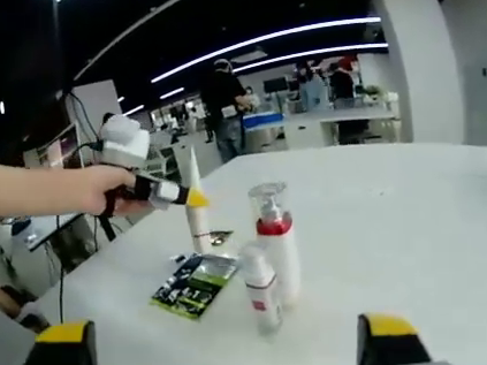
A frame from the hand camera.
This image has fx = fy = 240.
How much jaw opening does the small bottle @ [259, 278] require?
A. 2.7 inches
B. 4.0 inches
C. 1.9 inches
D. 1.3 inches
D
